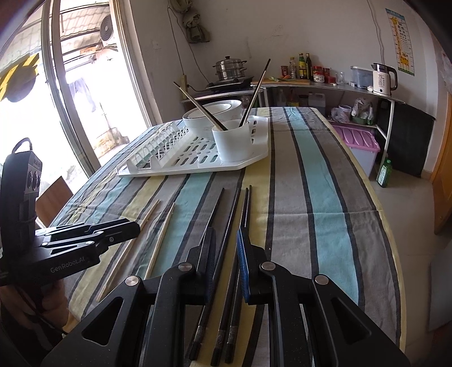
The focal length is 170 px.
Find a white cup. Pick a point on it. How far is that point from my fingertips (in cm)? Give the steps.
Where the fingertips would meet: at (226, 237), depth ≈ 12.9 cm
White cup: at (234, 145), depth ≈ 29.0 cm
Ahead = object depth − fingertip depth = 29.0 − 12.9 = 16.1 cm
Right of the fingertips ≈ 1.6 cm
Down from the fingertips ≈ -11.1 cm
Straight-line distance = √(ahead² + right² + down²) = √(16.1² + 1.6² + (-11.1)²) = 19.6 cm
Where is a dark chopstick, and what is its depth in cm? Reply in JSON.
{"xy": [256, 91], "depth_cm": 28.6}
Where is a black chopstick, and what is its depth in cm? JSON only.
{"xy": [198, 335], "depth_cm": 11.5}
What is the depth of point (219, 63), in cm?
117.6
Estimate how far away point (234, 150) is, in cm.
29.5
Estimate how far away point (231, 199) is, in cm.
25.2
